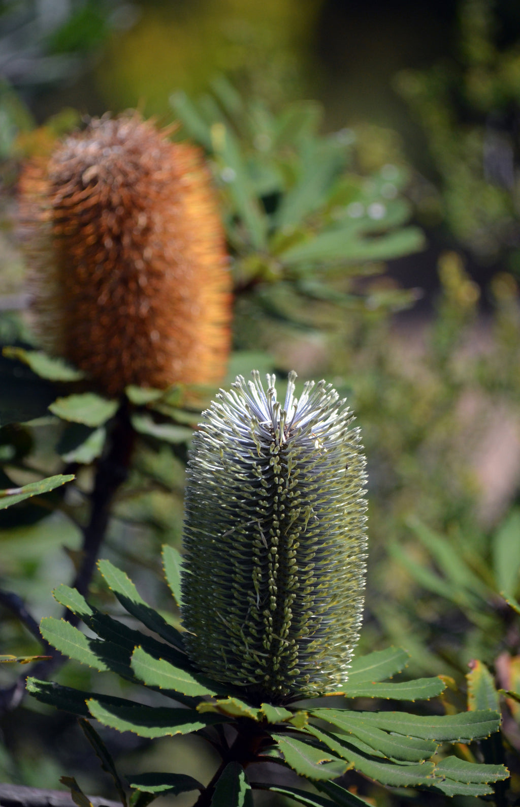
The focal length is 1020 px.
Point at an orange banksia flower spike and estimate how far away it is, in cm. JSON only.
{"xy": [128, 256], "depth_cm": 49.6}
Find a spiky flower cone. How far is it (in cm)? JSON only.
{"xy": [274, 539], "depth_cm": 38.1}
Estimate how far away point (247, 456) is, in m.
0.390
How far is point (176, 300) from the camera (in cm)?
52.2
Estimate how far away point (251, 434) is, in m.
0.386
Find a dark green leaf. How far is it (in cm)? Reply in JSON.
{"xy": [152, 719], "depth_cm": 35.7}
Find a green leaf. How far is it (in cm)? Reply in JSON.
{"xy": [418, 723], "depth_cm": 37.8}
